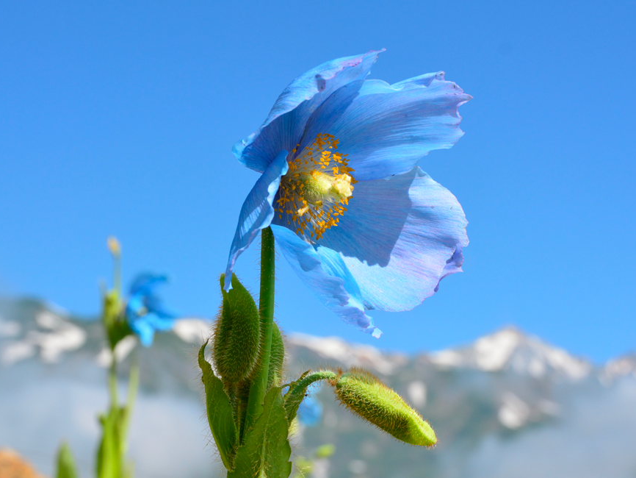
### From this vantage point, how far off is the crinkled blue petal at <391, 122>? In m, please.
about 0.257 metres

### How long is the crinkled blue petal at <391, 122>, measured along its longest visible side? In m, please.
about 0.052 metres

### Can you tell how far the hairy green stem at <264, 325> is from the camera? In m, please.
about 0.221 metres

